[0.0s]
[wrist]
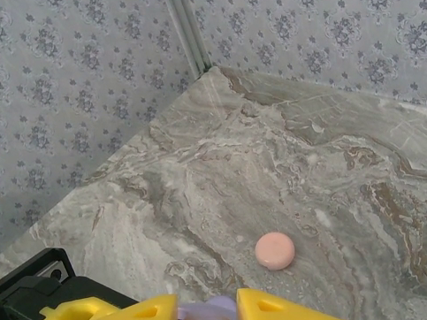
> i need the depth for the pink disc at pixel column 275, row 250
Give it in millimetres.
That's 424 mm.
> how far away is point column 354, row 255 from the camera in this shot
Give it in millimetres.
Roughly 410 mm.
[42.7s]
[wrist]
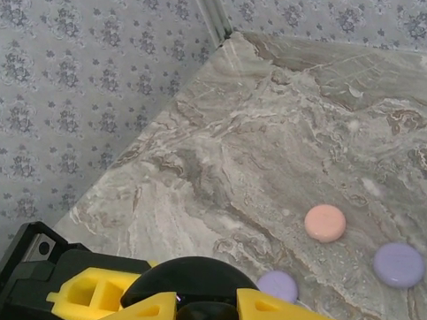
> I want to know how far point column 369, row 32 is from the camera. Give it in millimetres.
About 620 mm.
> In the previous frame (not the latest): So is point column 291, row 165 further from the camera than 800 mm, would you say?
no
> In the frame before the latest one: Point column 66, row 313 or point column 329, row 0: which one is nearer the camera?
I'd say point column 66, row 313.
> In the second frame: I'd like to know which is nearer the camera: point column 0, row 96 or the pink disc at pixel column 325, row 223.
The pink disc at pixel column 325, row 223, I think.
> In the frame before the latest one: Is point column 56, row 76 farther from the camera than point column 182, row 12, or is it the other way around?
Point column 182, row 12 lies farther out.
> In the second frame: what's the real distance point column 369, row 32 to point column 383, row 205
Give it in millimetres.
Roughly 341 mm in a straight line.
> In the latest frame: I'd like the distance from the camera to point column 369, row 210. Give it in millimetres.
Its depth is about 436 mm.
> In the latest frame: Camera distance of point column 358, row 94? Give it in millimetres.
Approximately 560 mm.
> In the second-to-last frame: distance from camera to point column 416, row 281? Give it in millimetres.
Looks like 369 mm.
